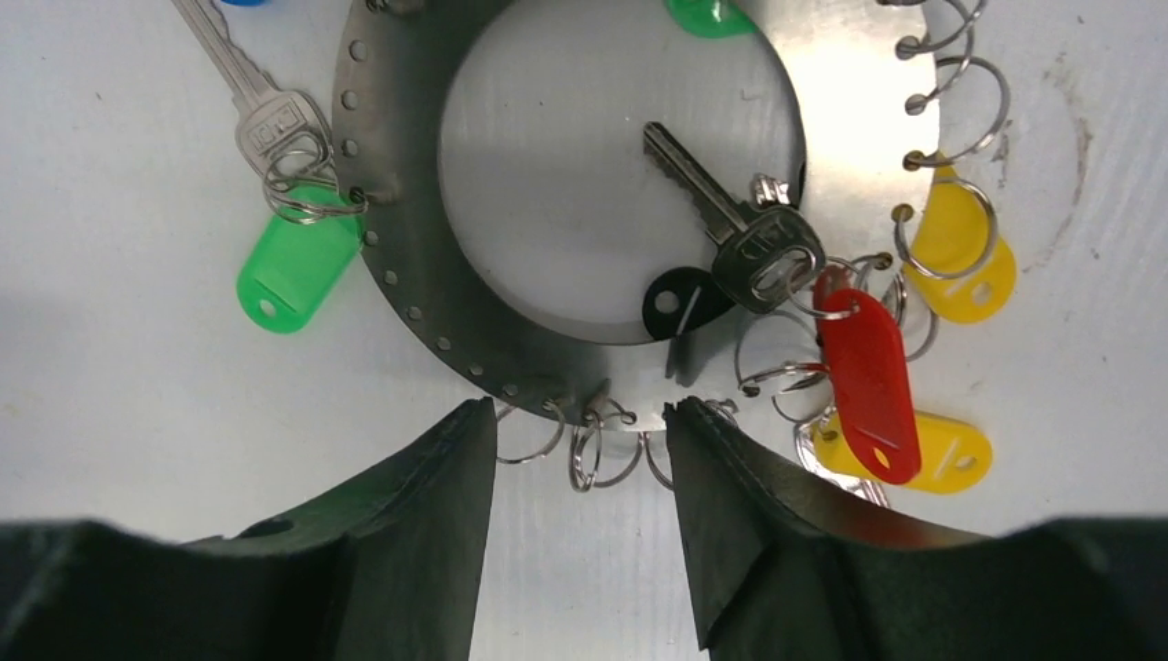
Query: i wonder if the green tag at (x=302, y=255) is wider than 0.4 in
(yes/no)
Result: Yes.
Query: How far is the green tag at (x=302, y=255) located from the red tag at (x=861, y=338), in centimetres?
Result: 14.5 cm.
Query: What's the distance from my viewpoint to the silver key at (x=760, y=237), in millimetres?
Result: 144 mm.
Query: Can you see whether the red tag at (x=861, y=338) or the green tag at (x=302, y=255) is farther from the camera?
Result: The green tag.
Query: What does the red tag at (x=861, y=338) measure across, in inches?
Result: 0.7 in.
